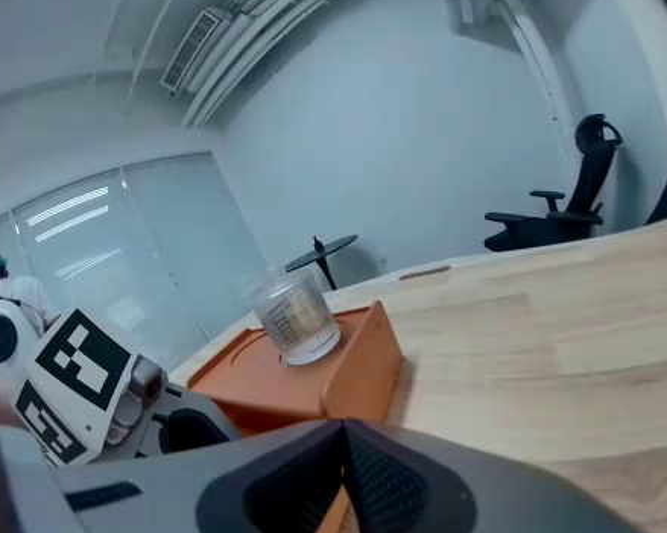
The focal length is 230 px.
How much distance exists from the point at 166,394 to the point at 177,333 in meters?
2.259

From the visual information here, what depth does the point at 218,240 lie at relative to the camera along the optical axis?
2.459 meters

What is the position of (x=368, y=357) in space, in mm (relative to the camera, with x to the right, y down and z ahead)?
(30, 79, 187)

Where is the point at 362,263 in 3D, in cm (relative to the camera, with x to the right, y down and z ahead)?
(30.5, -3.5, 242.9)

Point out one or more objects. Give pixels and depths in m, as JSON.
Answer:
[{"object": "box", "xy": [353, 360], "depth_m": 0.167}]

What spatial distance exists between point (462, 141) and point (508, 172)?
0.419m

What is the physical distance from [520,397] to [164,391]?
0.301m

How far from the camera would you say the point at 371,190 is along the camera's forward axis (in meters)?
2.094

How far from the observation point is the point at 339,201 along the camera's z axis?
89.51 inches

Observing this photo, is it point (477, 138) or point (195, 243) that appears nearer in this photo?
point (477, 138)

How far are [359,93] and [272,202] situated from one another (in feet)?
4.718

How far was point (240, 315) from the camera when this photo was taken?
2.452m

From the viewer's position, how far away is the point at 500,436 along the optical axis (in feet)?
0.376

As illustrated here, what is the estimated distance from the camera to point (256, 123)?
238.8 centimetres

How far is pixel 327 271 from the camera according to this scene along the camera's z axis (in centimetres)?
214.4

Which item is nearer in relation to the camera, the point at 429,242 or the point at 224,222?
the point at 429,242

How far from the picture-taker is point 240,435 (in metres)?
0.172

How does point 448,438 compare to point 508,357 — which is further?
point 508,357
